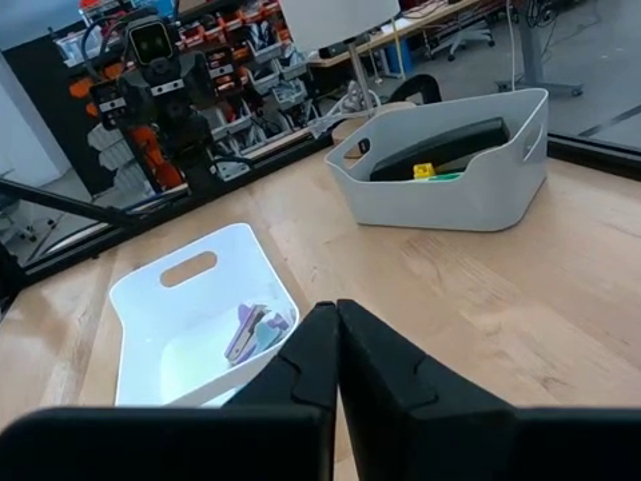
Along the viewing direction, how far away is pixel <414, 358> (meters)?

0.073 m

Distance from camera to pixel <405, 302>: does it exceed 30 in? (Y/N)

N

